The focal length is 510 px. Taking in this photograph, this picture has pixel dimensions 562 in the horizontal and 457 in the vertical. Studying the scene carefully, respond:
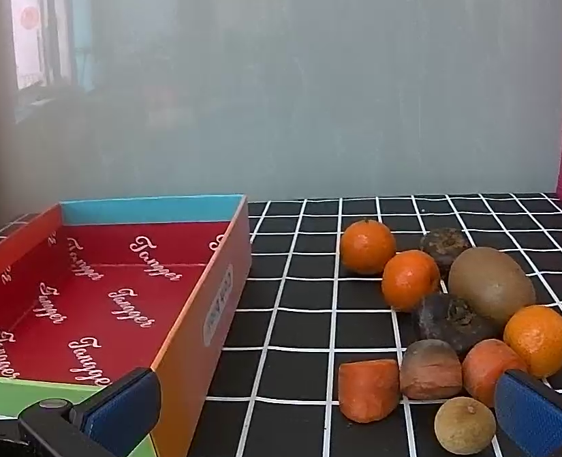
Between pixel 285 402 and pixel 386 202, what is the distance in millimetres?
332

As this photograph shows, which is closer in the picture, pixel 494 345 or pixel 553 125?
pixel 494 345

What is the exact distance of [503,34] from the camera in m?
0.52

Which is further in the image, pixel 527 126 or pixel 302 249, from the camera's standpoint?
pixel 527 126

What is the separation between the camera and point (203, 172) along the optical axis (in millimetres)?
608

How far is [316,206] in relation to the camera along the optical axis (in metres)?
0.54

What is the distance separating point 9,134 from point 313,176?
1.363 ft

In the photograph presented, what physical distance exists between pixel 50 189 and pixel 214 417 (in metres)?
0.50

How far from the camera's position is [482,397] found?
222mm

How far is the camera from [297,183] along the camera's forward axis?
60.1cm

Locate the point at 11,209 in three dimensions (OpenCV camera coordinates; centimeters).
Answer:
(-38.5, -3.1, 65.3)

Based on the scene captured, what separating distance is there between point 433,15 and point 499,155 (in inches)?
7.18

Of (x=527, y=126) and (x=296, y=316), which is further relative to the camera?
(x=527, y=126)

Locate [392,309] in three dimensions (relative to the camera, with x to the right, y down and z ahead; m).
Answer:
(0.074, 0.054, 0.332)

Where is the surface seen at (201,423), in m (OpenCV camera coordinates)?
(-0.041, 0.096, 0.239)

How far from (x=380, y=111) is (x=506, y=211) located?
181 mm

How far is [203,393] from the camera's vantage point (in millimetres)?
249

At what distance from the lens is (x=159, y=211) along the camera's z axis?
0.40 meters

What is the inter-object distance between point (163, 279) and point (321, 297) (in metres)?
0.13

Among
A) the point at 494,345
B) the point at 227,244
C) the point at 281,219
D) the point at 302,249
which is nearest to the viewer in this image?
the point at 494,345

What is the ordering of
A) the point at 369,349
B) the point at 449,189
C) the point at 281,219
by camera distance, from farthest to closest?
the point at 449,189 > the point at 281,219 > the point at 369,349

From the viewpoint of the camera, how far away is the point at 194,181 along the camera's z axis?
61.3 cm

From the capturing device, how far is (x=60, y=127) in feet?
2.00
